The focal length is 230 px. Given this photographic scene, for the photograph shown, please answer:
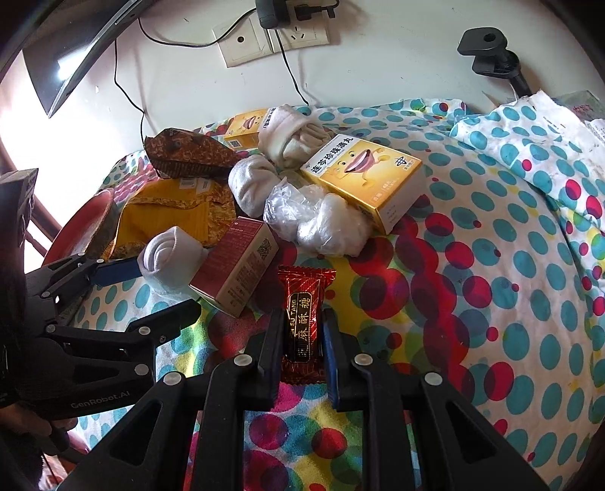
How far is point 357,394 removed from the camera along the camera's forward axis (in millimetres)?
65

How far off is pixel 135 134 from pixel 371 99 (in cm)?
53.4

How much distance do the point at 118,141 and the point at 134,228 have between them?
51.4 cm

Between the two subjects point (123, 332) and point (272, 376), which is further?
point (123, 332)

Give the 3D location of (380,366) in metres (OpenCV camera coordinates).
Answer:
(0.028, 0.039, 0.072)

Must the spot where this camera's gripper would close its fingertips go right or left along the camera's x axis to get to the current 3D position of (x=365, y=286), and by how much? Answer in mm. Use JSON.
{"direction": "right", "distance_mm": 38}

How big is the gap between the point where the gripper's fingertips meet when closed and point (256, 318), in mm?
34

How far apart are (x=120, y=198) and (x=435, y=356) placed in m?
0.527

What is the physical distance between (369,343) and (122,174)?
62.6 centimetres

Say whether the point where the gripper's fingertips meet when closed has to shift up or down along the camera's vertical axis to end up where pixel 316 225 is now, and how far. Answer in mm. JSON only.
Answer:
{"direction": "up", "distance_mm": 55}

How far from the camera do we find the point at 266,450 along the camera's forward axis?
0.092 m

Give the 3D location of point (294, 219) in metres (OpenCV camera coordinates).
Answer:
(-0.005, -0.024, 0.151)

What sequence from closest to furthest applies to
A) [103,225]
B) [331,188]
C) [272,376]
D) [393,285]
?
[272,376]
[393,285]
[331,188]
[103,225]

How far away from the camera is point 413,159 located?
13.1 cm

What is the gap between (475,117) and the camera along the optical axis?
0.602 ft

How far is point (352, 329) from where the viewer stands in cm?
12.6

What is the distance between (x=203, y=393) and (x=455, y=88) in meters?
0.434

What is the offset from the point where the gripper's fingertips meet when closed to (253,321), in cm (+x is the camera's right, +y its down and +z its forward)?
(-3.2, 0.5, 1.4)

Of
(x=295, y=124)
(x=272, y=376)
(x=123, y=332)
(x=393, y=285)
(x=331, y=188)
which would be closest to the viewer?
(x=272, y=376)

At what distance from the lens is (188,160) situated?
19.9cm

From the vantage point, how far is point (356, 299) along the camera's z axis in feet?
0.446

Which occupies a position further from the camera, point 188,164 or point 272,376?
point 188,164

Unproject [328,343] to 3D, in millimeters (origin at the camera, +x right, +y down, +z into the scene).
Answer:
(11, 35, 89)

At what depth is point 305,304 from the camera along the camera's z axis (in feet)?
0.377

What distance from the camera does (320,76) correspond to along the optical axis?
0.904ft

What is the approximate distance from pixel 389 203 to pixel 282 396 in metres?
0.128

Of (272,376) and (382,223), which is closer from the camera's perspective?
(272,376)
